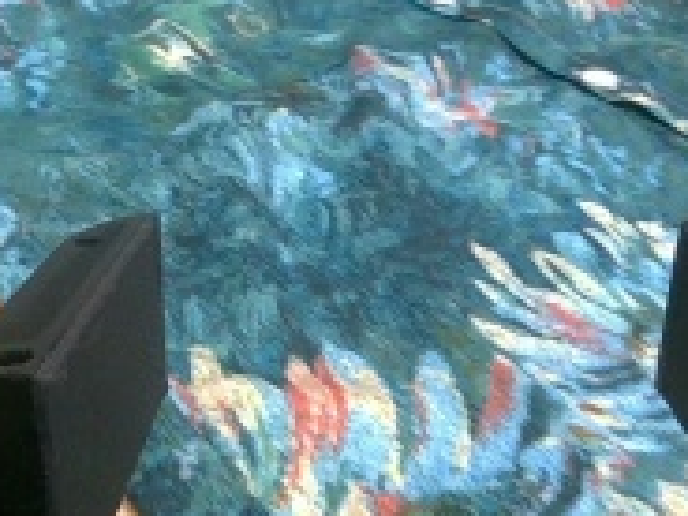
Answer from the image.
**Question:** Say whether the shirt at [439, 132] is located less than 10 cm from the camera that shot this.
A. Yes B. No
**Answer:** B

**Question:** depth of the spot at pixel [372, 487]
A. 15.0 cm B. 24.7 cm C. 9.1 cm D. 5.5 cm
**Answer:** A

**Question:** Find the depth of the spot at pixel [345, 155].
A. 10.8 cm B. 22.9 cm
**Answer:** B

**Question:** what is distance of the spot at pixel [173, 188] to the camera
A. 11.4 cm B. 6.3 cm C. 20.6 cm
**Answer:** C

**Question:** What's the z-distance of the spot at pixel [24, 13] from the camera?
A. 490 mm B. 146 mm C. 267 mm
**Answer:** C

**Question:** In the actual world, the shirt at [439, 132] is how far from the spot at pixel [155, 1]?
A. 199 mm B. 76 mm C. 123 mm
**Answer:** C

